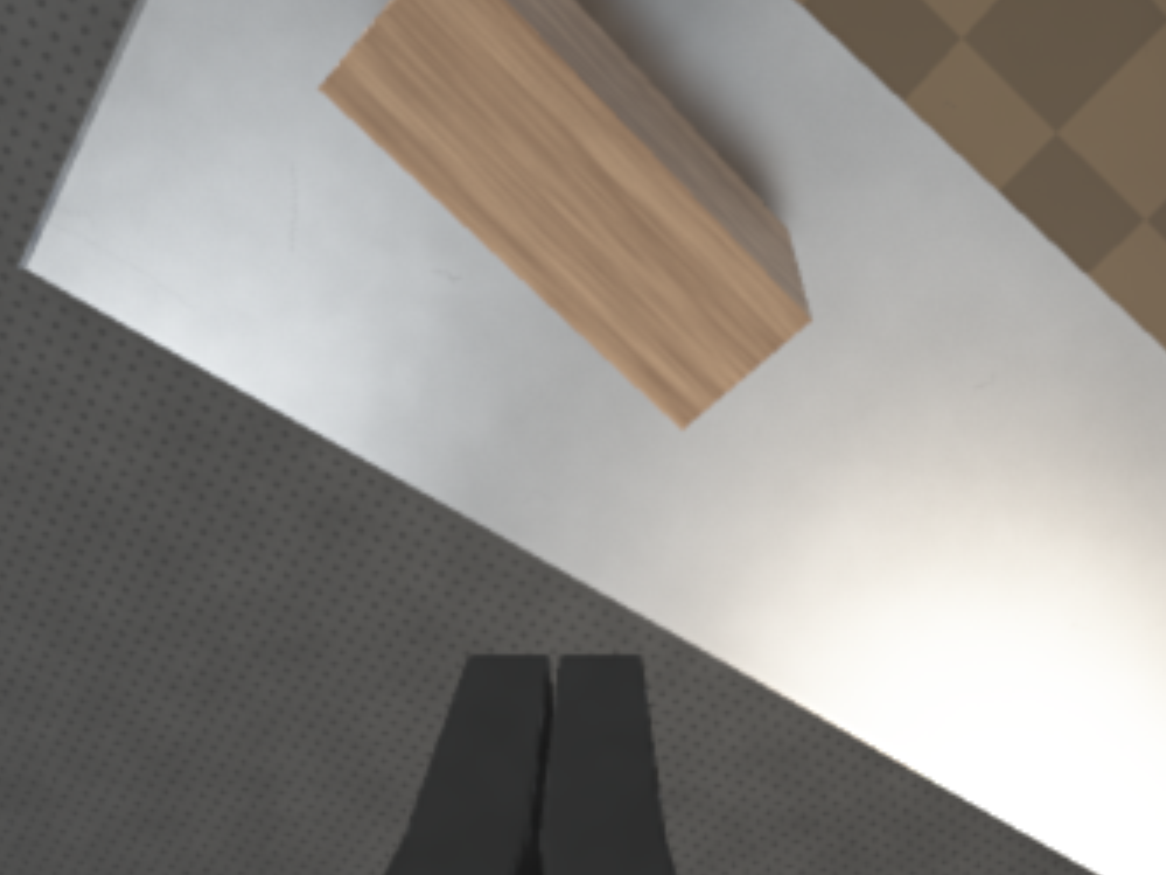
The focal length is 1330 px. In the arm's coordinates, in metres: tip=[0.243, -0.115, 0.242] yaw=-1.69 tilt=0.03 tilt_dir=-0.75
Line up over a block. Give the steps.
Block: pixel (572, 169)
Going straight down, the gripper lands at: (604, 183)
Offset right in the image ~ -0.006 m
Offset up in the image ~ 0.002 m
Image right, in the arm's axes = (cos(yaw), sin(yaw)) = (cos(-1.69), sin(-1.69)) = (-0.119, -0.993)
Image up, in the arm's axes = (-sin(yaw), cos(yaw)) = (0.993, -0.119)
Move = offset right * image right + offset up * image up = -0.006 * (-0.119, -0.993) + 0.002 * (0.993, -0.119) = (0.003, 0.006) m
New position = tip + move = (0.243, -0.115) + (0.003, 0.006) = (0.246, -0.109) m
Distance to move = sqrt(0.003**2 + 0.006**2) = 0.007 m
Lined up before the move (within 0.02 m)? 0.007 < 0.02, so yes
